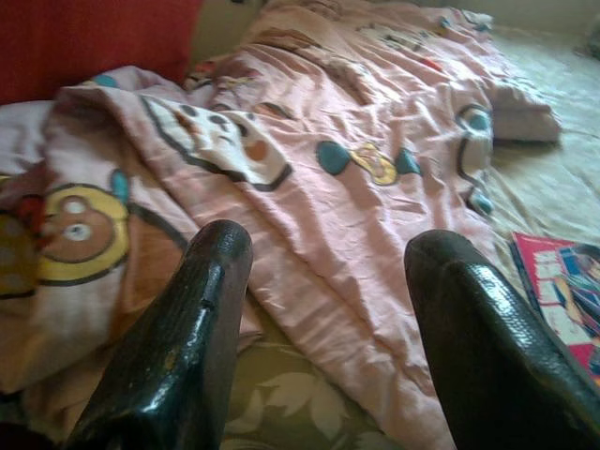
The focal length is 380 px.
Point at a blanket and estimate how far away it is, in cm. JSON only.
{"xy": [340, 140], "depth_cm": 48.2}
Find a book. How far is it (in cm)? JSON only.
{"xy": [559, 269], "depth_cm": 41.7}
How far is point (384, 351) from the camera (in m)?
0.310
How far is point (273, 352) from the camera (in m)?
0.316
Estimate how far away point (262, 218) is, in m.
0.340
